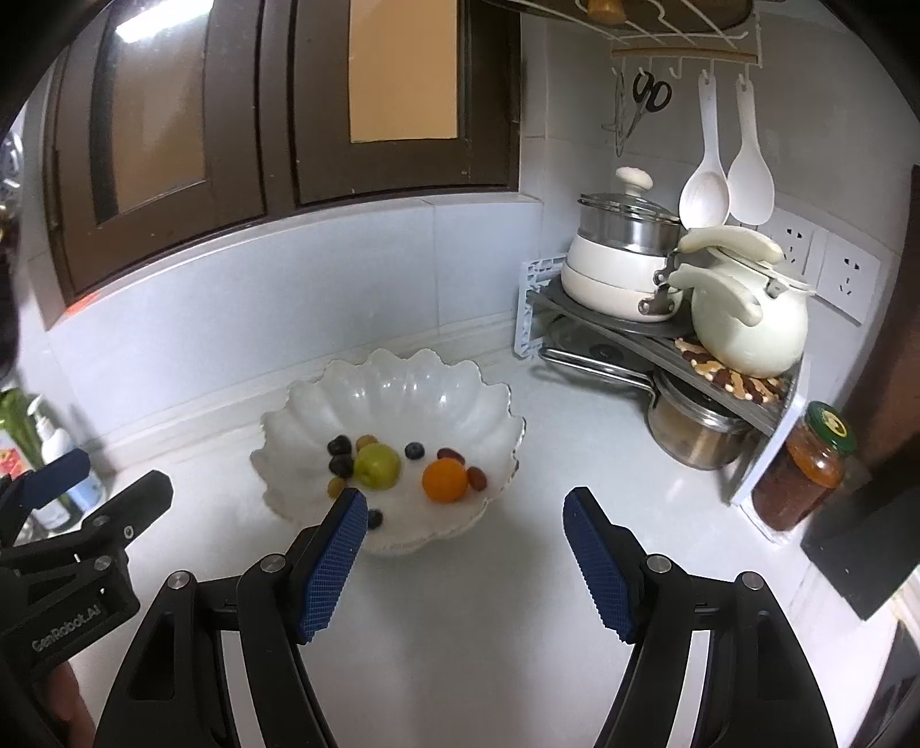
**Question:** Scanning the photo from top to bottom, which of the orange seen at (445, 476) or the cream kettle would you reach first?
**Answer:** the cream kettle

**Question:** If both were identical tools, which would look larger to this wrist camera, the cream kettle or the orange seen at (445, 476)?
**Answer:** the cream kettle

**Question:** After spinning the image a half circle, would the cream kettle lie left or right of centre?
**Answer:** left

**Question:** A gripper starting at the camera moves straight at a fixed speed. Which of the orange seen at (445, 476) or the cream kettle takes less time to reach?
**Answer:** the cream kettle

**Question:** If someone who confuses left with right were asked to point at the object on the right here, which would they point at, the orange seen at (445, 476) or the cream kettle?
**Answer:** the orange

